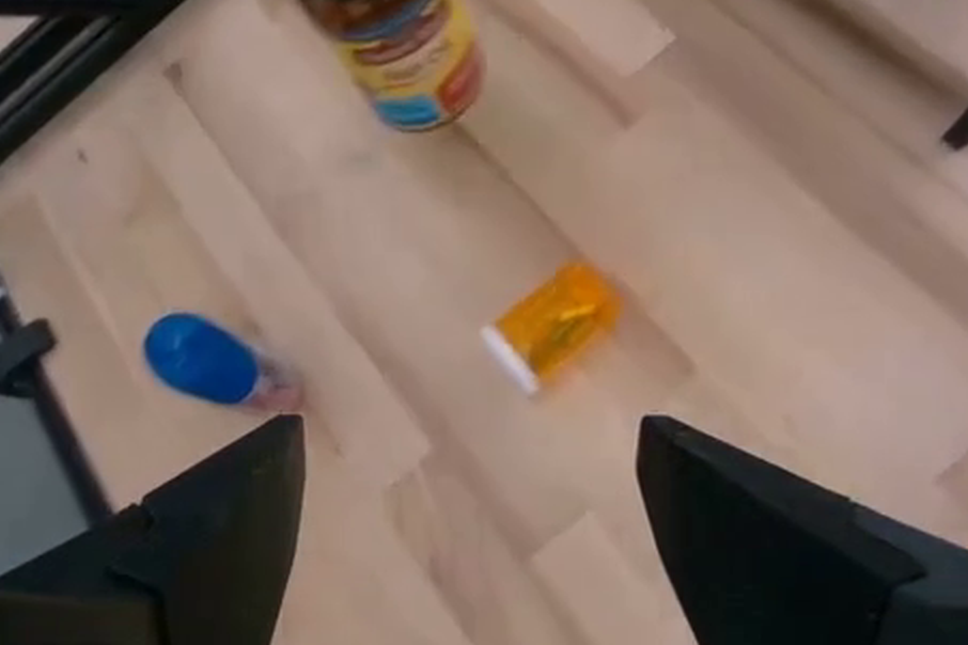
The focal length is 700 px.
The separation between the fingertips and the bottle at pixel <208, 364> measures 275 mm.
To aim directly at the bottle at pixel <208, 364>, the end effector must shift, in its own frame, down.
